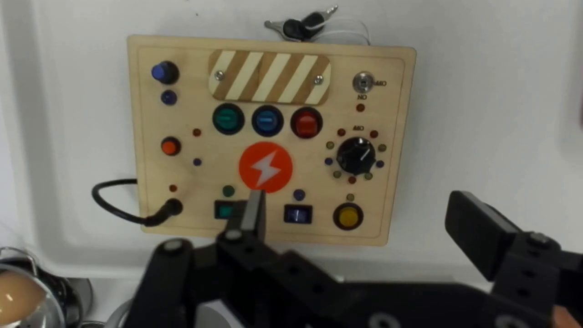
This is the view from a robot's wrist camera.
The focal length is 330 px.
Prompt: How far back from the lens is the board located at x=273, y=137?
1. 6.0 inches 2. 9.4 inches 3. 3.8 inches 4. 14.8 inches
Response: 2.

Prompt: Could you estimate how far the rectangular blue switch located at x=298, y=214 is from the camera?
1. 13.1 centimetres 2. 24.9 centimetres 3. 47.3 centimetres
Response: 2.

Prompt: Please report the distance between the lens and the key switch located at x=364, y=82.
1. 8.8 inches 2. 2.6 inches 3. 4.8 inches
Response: 1.

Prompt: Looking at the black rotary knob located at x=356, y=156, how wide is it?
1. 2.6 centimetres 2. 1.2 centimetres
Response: 1.

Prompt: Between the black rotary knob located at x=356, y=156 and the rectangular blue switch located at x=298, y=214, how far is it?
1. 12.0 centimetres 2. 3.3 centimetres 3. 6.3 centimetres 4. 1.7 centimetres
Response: 3.

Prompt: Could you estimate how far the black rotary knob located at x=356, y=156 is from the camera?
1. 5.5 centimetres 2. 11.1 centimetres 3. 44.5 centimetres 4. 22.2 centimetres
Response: 4.

